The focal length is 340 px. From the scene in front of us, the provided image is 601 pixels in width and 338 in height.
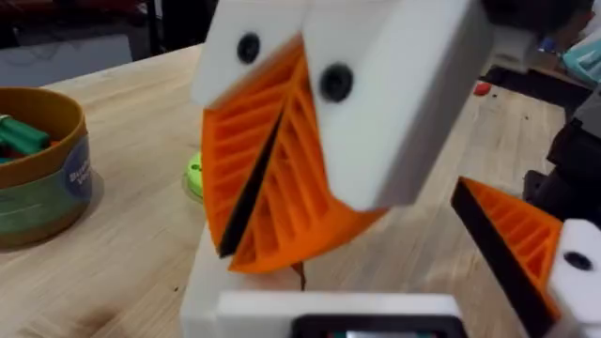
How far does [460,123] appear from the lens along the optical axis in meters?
0.662

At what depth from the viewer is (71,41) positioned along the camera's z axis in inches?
53.74

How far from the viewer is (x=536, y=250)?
0.123 m

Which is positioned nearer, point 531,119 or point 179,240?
point 179,240

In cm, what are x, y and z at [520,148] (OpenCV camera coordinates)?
(40.1, -4.3, 61.5)

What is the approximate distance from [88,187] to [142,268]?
0.103m

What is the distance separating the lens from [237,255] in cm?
14.3

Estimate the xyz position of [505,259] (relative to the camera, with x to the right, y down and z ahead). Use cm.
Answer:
(7.6, 3.2, 12.6)

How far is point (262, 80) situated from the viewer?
0.137 meters

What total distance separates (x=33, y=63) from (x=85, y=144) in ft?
4.321

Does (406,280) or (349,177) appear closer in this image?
(349,177)

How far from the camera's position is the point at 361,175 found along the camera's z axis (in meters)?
0.100

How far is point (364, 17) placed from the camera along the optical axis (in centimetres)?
9.9

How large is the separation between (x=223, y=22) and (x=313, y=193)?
82mm

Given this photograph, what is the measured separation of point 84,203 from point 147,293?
12.1 centimetres

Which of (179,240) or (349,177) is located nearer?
(349,177)

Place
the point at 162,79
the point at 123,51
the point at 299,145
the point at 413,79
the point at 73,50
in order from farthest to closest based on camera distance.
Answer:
the point at 123,51 > the point at 73,50 > the point at 162,79 > the point at 299,145 > the point at 413,79

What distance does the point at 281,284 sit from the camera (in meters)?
0.119

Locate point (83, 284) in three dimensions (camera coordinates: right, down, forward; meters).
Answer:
(-0.184, 0.097, 0.293)

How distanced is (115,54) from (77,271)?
1466 millimetres

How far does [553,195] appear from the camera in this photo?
0.415 meters

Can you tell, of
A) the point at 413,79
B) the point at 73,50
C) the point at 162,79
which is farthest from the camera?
the point at 73,50

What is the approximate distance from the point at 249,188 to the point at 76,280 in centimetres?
24.7
